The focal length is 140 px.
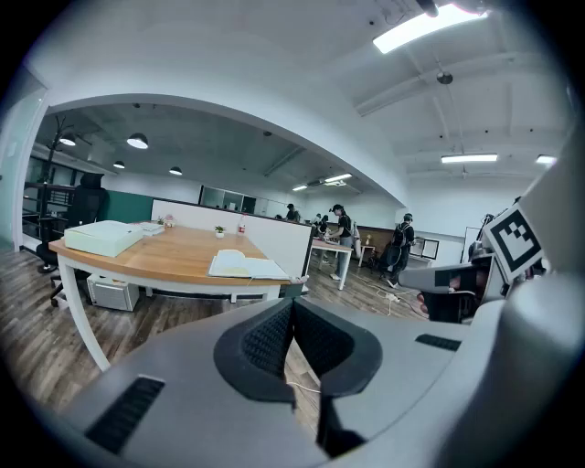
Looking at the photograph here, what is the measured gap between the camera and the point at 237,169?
17.042ft

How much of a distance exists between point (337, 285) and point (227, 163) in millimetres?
5718

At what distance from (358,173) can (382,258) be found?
9.274ft

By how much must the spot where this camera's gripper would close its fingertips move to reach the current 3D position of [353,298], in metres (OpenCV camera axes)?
(0.948, 0.986, 1.783)

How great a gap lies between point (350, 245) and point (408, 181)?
3.18m

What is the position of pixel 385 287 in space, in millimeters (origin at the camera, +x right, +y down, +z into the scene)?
(1984, 1194, 2460)

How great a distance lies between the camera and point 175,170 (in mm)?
4131

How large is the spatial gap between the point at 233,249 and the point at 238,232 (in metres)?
0.58

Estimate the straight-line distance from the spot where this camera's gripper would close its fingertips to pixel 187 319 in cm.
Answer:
136.4

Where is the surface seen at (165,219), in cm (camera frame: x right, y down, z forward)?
(-100.2, -8.9, 88.2)

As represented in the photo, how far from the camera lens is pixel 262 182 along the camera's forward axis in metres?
5.79

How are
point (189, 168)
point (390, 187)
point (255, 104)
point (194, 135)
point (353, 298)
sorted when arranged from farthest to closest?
point (189, 168), point (194, 135), point (390, 187), point (353, 298), point (255, 104)

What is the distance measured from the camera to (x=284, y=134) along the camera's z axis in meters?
1.61

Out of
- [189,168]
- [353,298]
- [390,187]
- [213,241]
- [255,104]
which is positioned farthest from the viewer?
[189,168]

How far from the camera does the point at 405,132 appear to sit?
2.10 m

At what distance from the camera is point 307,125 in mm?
1628

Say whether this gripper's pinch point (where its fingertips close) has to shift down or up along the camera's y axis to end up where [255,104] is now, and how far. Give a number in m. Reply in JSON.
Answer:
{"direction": "up", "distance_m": 1.545}

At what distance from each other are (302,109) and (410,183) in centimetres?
392.6

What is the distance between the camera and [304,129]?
5.287ft

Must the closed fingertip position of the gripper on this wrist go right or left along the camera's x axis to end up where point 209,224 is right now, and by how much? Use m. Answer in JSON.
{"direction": "left", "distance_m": 0.770}

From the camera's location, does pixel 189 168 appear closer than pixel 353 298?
No

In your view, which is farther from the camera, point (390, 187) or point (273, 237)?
point (390, 187)

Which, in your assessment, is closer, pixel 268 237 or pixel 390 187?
pixel 268 237

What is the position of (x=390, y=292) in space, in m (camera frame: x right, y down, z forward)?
(1.931, 1.204, 2.202)

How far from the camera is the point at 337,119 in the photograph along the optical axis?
1.88 m

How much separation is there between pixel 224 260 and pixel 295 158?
15.921 feet

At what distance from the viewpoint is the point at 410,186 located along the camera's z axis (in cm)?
331.7
